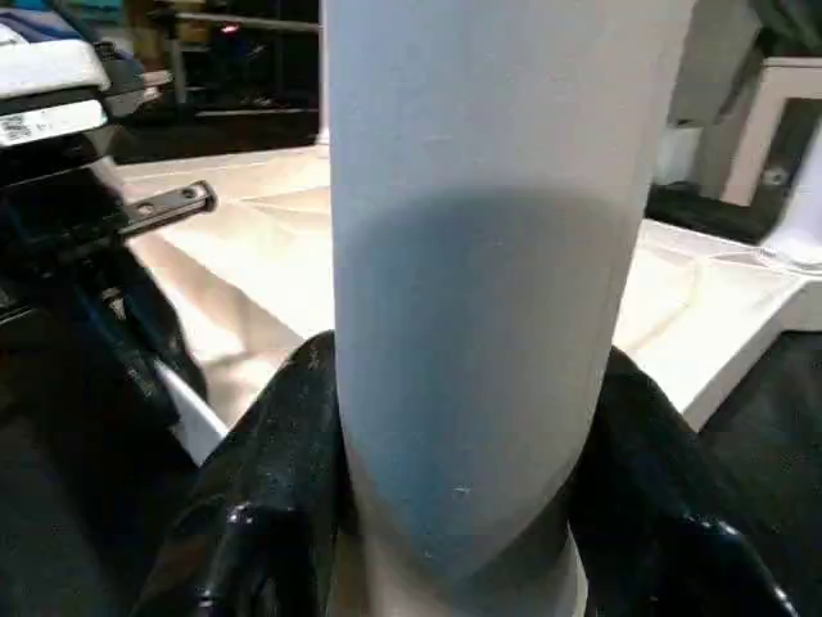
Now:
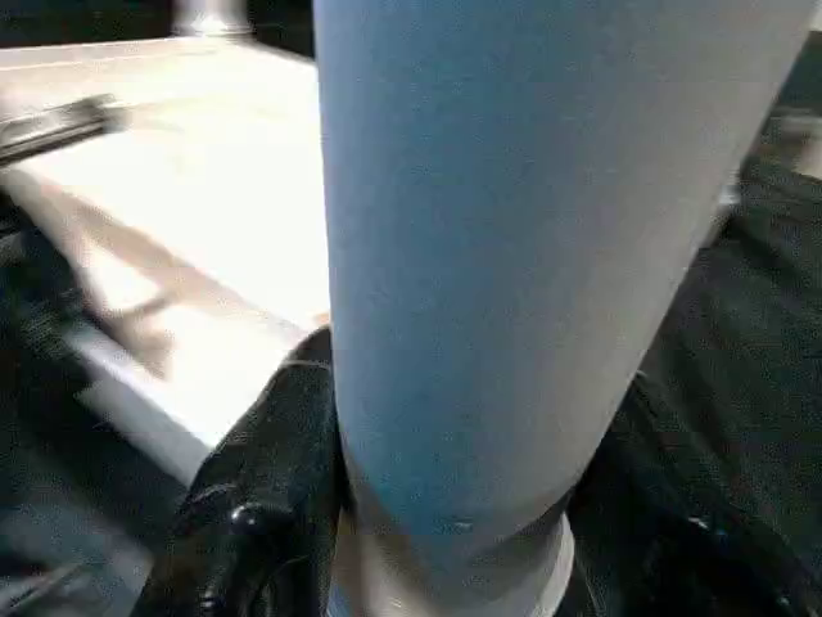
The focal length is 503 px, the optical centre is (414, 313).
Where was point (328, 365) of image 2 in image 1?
on the gripper
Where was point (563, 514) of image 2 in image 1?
on the gripper
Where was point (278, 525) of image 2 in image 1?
on the gripper
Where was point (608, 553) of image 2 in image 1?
on the gripper
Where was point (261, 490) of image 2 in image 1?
on the gripper
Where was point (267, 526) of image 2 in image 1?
on the gripper
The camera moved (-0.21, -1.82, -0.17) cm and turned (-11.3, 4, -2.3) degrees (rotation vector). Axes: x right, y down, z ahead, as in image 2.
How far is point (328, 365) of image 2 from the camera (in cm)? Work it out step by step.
Match in image 1: it moves with the camera, so can't triangulate
Depth by eye ≈ 8.3 cm
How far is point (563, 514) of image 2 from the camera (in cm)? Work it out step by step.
Match in image 1: it moves with the camera, so can't triangulate
Depth by eye ≈ 8.3 cm
